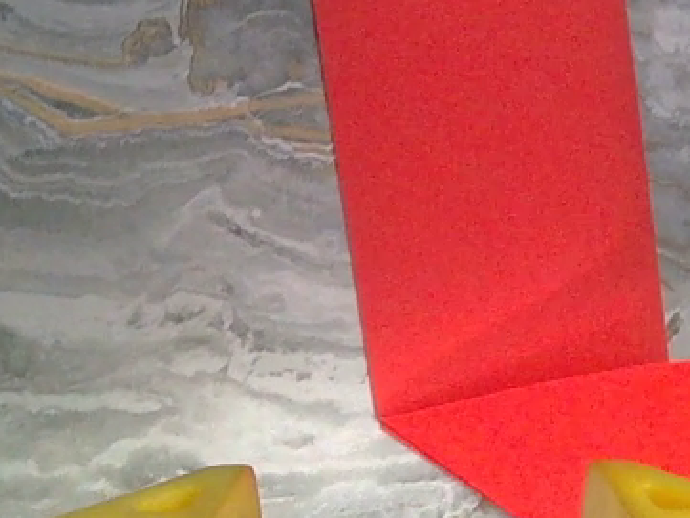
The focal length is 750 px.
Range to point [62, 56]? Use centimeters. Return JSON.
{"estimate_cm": 12.2}
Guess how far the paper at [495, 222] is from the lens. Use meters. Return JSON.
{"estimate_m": 0.174}
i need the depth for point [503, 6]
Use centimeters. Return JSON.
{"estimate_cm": 17.5}
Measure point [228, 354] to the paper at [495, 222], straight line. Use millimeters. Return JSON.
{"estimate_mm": 72}
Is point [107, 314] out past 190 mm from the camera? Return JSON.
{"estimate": false}
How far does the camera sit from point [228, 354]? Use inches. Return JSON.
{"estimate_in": 5.4}
